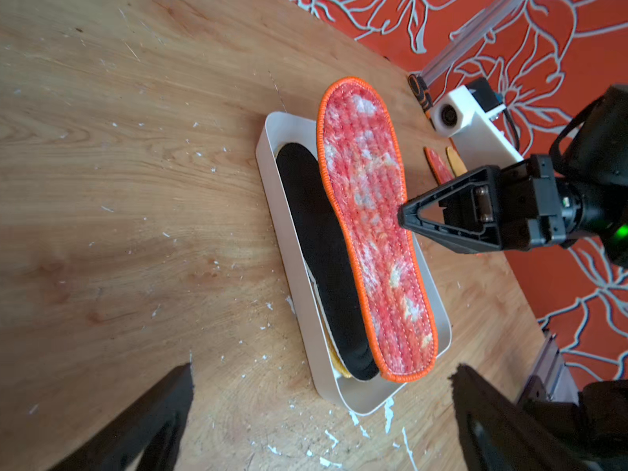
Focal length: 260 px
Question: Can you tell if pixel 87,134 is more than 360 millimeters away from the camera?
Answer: no

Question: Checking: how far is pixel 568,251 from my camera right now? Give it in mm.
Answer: 590

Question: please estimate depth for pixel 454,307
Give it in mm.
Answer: 410

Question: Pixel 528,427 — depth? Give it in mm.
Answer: 66

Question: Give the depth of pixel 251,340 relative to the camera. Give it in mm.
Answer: 211

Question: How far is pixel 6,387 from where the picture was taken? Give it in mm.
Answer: 135

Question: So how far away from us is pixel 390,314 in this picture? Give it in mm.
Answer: 211

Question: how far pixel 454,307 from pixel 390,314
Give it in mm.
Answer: 258

